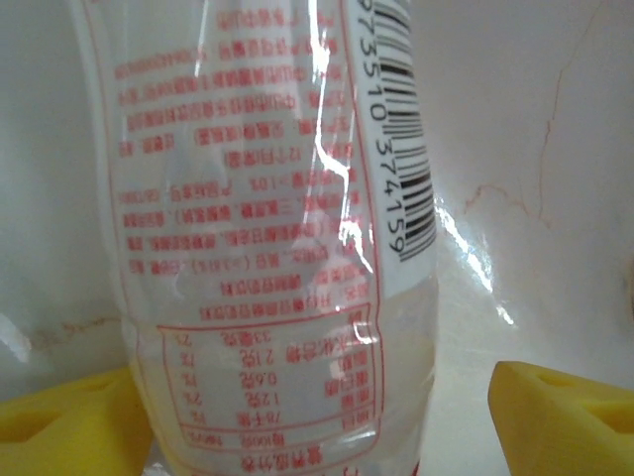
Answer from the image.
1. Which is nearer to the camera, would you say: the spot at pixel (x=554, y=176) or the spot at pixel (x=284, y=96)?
the spot at pixel (x=284, y=96)
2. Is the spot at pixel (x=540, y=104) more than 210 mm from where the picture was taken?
nope
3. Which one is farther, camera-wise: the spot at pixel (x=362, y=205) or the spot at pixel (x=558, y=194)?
the spot at pixel (x=558, y=194)
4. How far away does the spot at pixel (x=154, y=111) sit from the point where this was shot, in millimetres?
about 61 mm
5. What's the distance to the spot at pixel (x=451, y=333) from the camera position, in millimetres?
about 118 mm
